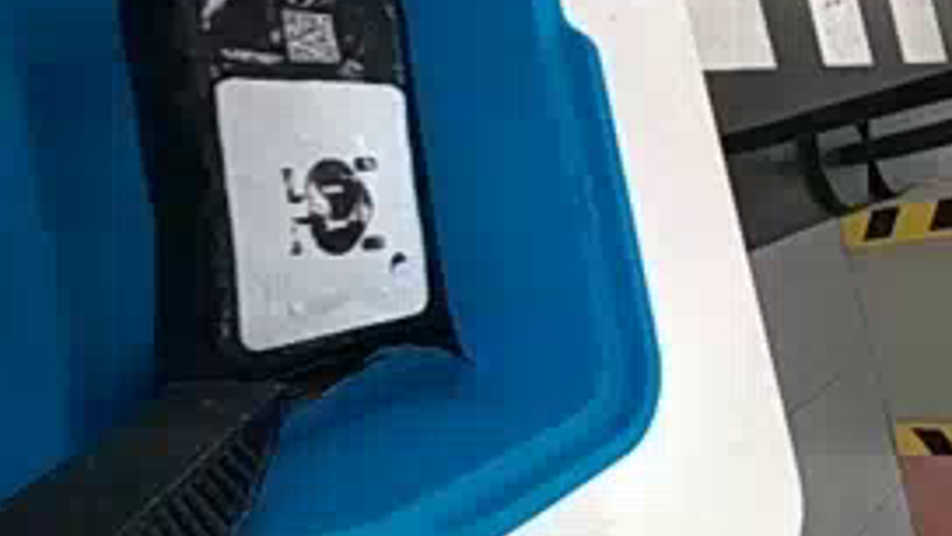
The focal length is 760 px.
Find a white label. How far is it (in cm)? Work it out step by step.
Position in the image: (320, 159)
Opposite edges: (312, 81), (336, 329)
Span in pixels = √((336 - 312)² + (329 - 81)²) = 249 px
Real span ≈ 6.4 cm
Distance from the camera = focal length · real span / span in pixels = 760 · 6.4 / 249 = 19.5 cm
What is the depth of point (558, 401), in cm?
21.5
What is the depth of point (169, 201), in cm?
17.7
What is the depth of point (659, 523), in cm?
32.5
